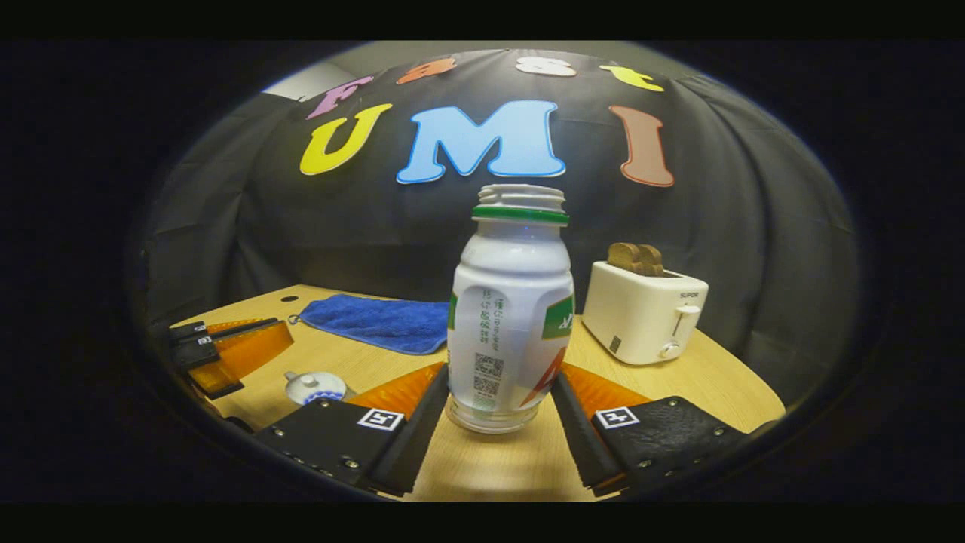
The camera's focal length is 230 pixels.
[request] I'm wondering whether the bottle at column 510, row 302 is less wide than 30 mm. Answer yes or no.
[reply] No.
